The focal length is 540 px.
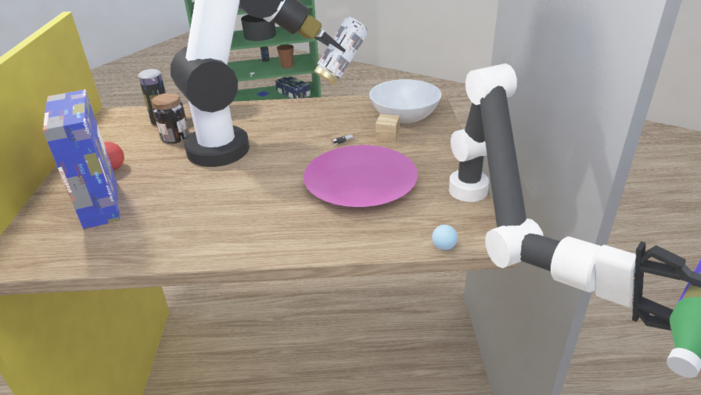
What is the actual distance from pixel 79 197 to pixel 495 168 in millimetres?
732

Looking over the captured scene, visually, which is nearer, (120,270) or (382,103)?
(120,270)

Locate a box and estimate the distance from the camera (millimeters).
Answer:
[81, 158], 939 millimeters

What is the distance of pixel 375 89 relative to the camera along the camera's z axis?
1.351 meters

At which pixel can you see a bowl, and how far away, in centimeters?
[405,99], 138.5 centimeters

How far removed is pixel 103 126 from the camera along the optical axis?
136.2 cm

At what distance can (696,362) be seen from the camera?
0.566 metres

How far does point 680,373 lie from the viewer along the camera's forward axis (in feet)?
1.914

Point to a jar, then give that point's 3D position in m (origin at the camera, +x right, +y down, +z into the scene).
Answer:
(336,56), at (-0.034, -0.326, 1.245)

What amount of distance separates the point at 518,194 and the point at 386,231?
10.30 inches

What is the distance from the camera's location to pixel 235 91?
3.674ft

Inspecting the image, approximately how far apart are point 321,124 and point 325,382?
81.7cm

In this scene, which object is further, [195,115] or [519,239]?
[195,115]

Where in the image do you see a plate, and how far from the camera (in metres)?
[360, 175], 1.120 metres

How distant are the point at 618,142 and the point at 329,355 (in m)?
1.205

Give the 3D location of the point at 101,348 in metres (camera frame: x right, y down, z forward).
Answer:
(-0.644, 0.389, 1.385)

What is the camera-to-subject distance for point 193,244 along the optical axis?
3.153 feet

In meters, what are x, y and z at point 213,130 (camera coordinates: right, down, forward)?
(-0.297, -0.145, 1.158)

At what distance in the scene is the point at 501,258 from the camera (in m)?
0.776

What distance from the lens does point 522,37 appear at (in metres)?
1.183

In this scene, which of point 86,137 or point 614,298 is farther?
point 86,137
